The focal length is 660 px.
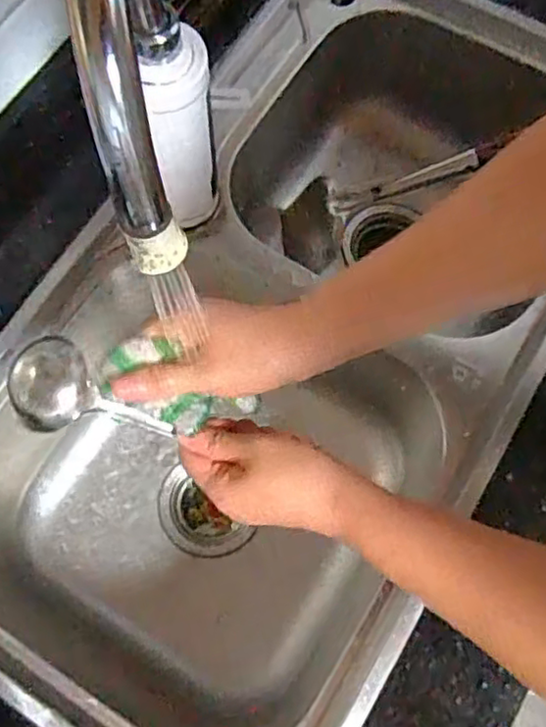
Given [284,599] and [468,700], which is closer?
[468,700]

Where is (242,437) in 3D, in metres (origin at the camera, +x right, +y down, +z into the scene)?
(-0.019, 0.047, 0.415)

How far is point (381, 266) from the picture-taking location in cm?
39.3

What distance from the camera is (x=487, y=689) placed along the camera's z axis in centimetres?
45.0

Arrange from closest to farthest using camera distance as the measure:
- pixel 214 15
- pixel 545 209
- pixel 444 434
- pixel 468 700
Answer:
pixel 545 209 < pixel 468 700 < pixel 444 434 < pixel 214 15

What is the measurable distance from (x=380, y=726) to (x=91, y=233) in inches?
17.57

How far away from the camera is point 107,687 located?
57.4 cm

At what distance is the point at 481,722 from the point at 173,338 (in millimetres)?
333

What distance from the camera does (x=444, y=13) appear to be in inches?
26.04

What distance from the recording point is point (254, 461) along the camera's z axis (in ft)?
1.321

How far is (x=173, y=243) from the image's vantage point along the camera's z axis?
289 mm

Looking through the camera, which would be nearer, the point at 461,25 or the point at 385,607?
the point at 385,607

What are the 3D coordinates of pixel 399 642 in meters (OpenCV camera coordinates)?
(0.089, 0.196, 0.460)

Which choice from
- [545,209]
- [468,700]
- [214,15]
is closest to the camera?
[545,209]

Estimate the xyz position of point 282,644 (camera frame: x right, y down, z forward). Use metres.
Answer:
(0.009, 0.264, 0.613)

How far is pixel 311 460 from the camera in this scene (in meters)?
0.393

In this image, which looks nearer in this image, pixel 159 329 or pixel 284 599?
pixel 159 329

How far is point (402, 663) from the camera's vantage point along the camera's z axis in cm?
45.4

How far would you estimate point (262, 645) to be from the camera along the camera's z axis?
62.5cm

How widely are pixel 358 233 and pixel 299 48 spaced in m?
0.218

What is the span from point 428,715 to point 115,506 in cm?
36.6

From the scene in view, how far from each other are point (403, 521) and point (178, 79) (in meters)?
0.309

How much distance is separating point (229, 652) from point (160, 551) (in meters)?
0.121
